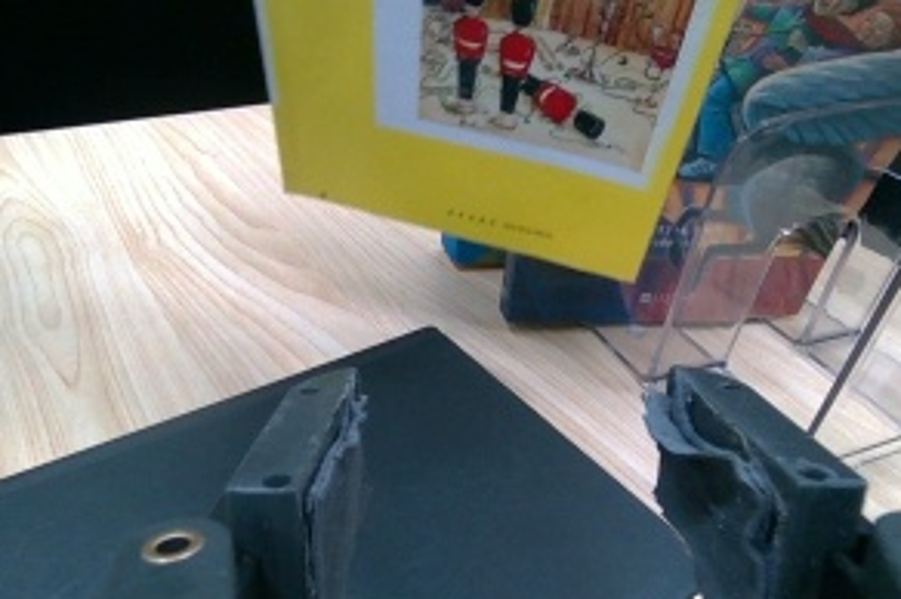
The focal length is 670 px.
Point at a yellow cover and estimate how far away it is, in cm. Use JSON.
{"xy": [544, 192], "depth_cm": 26.8}
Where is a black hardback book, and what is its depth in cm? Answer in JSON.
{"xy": [519, 585], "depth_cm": 18.2}
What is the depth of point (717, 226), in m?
0.266
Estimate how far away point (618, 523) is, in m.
0.201
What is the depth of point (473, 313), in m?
0.353
